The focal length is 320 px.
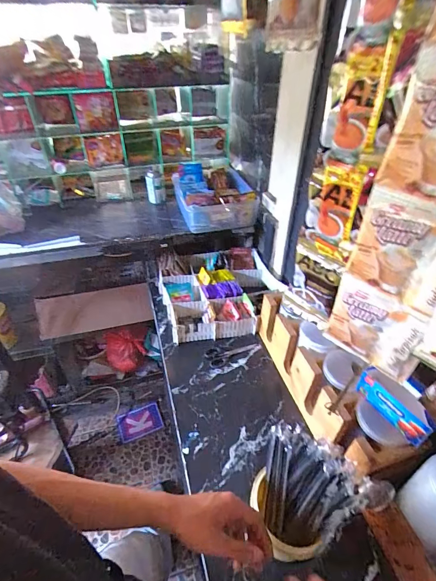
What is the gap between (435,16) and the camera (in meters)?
0.228

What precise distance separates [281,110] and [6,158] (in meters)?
0.966

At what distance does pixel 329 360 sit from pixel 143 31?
57.45 inches

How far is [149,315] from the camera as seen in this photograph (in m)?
1.297

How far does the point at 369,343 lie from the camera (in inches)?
15.68

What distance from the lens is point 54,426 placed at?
1114 millimetres

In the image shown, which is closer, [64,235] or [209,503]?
[209,503]

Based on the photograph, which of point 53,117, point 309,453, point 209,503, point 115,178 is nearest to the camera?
point 209,503

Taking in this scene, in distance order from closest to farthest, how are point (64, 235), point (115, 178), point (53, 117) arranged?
1. point (64, 235)
2. point (53, 117)
3. point (115, 178)

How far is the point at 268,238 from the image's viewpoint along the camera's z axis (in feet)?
3.460

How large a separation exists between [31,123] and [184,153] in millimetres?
535

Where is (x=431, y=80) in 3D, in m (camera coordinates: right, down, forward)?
(0.164, -0.162, 0.246)

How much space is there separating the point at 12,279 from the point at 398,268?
149.3 cm

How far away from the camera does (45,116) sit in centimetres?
119.1

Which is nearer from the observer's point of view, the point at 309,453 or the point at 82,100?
the point at 309,453

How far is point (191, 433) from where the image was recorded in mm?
720

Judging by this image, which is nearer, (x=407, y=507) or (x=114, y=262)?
(x=407, y=507)

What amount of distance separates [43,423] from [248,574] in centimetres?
86.1

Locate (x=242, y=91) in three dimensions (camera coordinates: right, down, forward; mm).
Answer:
(92, -739, 1187)

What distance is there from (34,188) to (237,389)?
3.399 ft

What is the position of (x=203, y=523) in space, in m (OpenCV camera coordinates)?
(-0.018, 0.294, 0.405)

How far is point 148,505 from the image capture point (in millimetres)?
402

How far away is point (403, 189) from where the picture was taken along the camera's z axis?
0.292 m
